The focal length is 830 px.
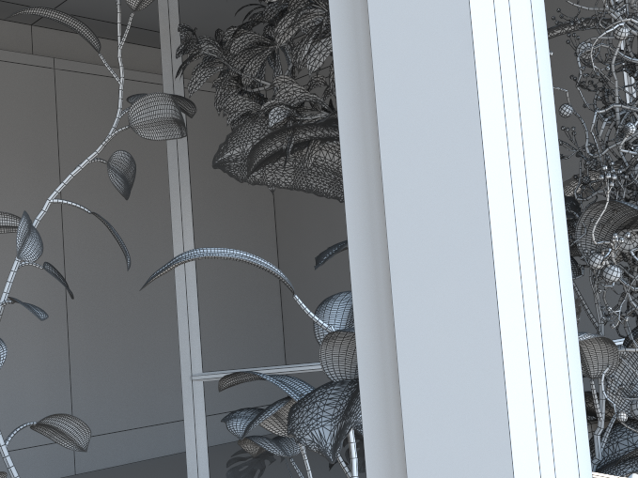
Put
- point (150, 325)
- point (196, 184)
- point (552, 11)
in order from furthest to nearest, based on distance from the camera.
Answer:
point (196, 184) → point (150, 325) → point (552, 11)

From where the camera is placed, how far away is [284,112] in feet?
4.83

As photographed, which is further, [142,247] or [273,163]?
[142,247]

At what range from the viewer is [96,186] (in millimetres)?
8131

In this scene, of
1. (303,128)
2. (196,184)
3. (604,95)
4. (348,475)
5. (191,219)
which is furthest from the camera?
(196,184)

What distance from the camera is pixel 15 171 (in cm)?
763

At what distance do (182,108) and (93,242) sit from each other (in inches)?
271

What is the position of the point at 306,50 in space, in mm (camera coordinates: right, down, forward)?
(-20, -314, 1387)

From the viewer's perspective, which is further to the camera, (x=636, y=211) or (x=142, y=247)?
(x=142, y=247)

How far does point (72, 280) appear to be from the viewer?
7870 millimetres

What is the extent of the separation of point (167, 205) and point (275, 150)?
7262 mm

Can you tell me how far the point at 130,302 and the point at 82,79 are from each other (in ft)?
7.25

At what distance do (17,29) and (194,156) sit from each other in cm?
209

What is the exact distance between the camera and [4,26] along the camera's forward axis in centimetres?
819

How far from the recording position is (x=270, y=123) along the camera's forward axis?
1445 mm

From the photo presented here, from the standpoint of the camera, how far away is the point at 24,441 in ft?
24.3

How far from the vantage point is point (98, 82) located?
8.28 metres

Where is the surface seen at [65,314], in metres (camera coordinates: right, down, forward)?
(-2.32, 0.69, 7.78)

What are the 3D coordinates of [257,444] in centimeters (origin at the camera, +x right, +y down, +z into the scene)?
(-8, 28, 112)

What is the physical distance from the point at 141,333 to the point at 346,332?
25.2 feet

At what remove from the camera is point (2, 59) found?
767 centimetres

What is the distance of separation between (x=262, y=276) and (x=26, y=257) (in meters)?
8.20

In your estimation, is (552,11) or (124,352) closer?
(552,11)
